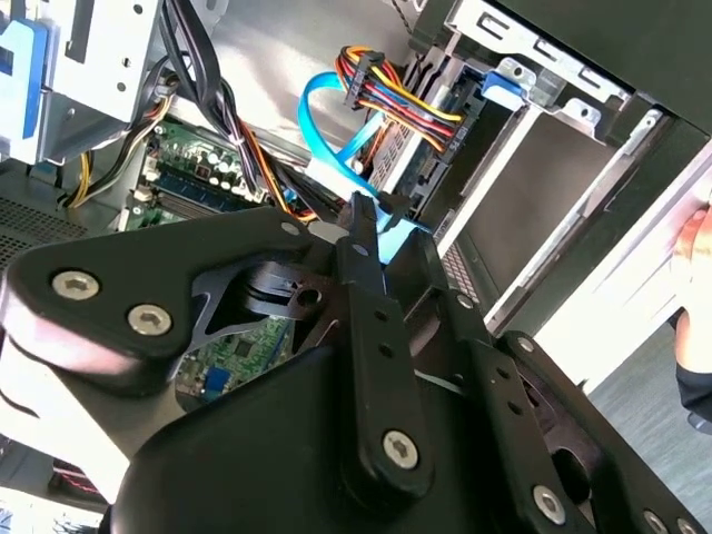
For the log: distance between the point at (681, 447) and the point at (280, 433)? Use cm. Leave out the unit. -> 241.1
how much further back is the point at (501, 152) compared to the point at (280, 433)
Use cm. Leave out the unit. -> 13.5
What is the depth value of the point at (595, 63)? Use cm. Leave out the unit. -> 16.6
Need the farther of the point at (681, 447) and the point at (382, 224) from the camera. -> point at (681, 447)
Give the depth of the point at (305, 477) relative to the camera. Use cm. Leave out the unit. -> 6.1
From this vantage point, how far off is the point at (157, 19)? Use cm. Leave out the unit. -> 16.6
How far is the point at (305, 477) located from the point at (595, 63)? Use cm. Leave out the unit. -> 17.9
